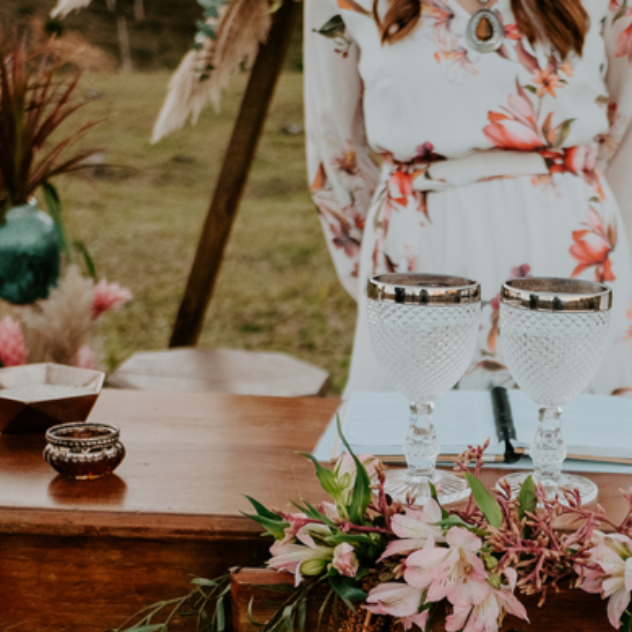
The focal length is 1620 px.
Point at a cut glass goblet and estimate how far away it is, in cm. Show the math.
Position in the image: (553, 366)
Edge pixels: (551, 496), (553, 277)
Size in the image = √((553 − 551)² + (496 − 277)²) = 219 px
Actual size ≈ 17.8 cm
Depth = focal length × actual size ÷ size in the image = 1620 × 17.8 ÷ 219 = 131.7 cm
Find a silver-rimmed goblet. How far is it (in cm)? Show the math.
Position in the image: (423, 366)
Edge pixels: (419, 273), (426, 497)
Size in the image = √((426 − 419)² + (497 − 273)²) = 224 px
Actual size ≈ 18.3 cm
Depth = focal length × actual size ÷ size in the image = 1620 × 18.3 ÷ 224 = 132.3 cm
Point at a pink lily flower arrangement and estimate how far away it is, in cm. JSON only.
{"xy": [499, 561], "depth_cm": 123.6}
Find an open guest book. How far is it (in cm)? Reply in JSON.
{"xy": [507, 428], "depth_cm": 151.0}
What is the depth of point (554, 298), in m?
1.298
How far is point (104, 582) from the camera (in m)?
1.380
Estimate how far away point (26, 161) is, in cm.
222.2
